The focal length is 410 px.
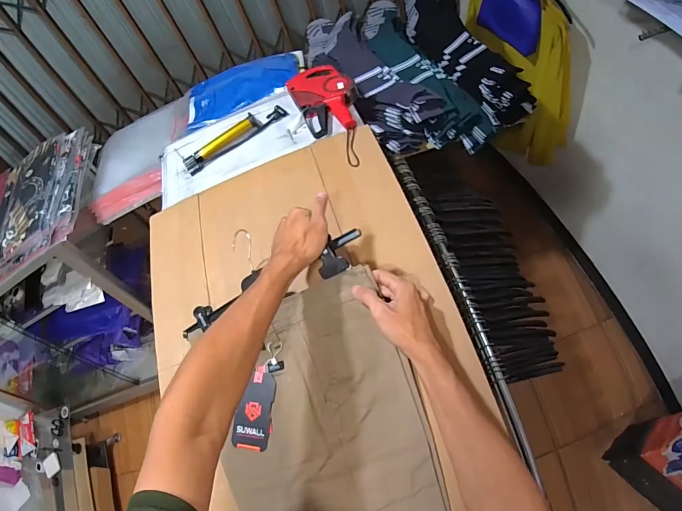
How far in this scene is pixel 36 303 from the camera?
1053 mm

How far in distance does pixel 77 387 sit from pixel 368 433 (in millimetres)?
1733

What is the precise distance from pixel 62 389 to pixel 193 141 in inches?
58.58

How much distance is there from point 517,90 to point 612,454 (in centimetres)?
128.1

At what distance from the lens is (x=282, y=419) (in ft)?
1.783

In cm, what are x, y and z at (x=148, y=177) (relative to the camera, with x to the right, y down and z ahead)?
(-51.1, -22.3, 100.2)

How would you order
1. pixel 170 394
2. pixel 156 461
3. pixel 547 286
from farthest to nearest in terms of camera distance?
1. pixel 547 286
2. pixel 170 394
3. pixel 156 461

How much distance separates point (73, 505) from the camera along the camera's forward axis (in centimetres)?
117.3

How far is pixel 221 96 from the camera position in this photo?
3.413 ft

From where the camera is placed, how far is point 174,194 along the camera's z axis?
33.91 inches

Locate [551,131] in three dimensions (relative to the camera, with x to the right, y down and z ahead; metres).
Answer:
(0.761, -0.483, 1.319)

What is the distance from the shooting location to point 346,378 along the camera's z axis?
0.543 m

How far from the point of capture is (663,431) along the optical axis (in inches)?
36.24

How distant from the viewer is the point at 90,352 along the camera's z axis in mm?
1329

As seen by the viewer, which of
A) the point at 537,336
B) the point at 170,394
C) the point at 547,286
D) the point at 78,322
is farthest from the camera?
the point at 547,286

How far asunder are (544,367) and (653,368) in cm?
93.9

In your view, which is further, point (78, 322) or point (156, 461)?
point (78, 322)

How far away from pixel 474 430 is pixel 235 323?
280mm

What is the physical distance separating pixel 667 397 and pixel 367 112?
1.480 meters

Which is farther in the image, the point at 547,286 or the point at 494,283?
the point at 547,286

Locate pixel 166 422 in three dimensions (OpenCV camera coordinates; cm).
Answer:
(-14.8, 13.5, 29.9)

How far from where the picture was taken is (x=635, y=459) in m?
1.041

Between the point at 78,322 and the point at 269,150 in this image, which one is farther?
the point at 78,322
